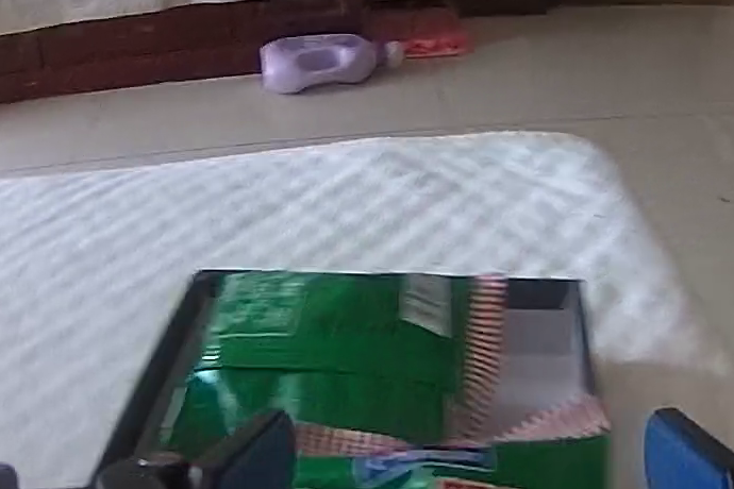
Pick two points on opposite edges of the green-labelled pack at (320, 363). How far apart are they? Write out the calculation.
True size ~ 9.6 cm
Edge pixels: (196, 363), (463, 363)
Size in pixels = 463 - 196 = 267 px
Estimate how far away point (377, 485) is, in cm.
19.4
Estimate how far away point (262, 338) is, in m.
0.263
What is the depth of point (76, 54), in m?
1.771
